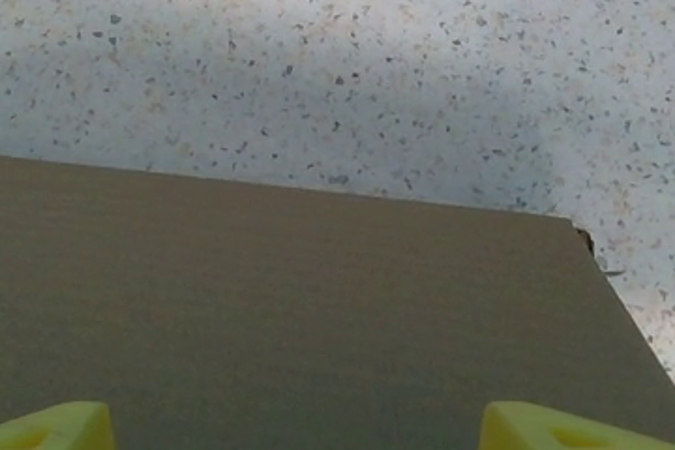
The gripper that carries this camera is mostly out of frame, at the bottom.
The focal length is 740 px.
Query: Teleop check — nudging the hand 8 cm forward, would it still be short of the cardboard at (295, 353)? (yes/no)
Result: no
